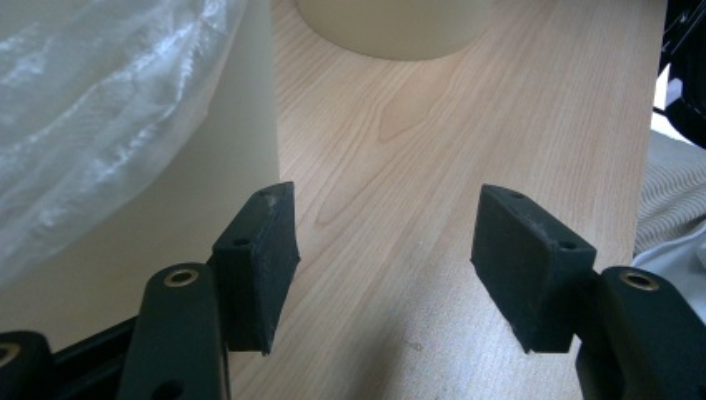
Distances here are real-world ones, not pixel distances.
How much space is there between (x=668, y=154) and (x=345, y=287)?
26.1 centimetres

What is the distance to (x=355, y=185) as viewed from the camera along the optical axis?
0.17 metres

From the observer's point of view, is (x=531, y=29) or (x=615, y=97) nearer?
(x=615, y=97)

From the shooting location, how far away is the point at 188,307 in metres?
0.06

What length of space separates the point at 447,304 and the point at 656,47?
26.6 centimetres

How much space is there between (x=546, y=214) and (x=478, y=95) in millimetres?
147

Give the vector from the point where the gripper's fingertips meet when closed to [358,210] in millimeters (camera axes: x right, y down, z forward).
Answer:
(-7, -2, 50)

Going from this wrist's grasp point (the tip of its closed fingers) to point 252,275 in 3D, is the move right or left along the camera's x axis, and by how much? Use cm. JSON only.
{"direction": "left", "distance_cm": 3.0}

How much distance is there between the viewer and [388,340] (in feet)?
0.43

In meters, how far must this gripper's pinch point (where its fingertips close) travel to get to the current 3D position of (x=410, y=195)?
0.06

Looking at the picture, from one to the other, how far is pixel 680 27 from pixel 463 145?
768 millimetres

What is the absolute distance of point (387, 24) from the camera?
209 millimetres

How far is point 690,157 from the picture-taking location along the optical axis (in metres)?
0.25

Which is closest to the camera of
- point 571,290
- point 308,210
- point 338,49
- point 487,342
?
point 571,290

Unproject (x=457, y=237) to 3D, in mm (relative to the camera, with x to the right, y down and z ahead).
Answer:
(47, 17, 159)

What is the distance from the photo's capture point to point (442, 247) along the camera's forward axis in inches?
6.11

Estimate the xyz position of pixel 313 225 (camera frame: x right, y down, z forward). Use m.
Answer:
(-0.016, 0.011, 0.157)

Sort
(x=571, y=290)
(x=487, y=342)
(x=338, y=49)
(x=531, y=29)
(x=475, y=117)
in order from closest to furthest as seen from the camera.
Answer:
(x=571, y=290), (x=487, y=342), (x=475, y=117), (x=338, y=49), (x=531, y=29)

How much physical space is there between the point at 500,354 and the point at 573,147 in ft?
0.41

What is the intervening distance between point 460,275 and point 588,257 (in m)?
0.08

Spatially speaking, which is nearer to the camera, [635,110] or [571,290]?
[571,290]

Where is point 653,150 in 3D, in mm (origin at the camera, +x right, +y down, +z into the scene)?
(216, -35, 255)

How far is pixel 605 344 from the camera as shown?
0.214 feet

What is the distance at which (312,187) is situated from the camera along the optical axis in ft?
0.55

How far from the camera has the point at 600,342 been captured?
66mm

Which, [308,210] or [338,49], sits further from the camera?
[338,49]

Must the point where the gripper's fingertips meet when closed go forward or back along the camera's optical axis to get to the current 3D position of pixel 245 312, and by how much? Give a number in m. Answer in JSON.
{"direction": "back", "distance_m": 0.038}
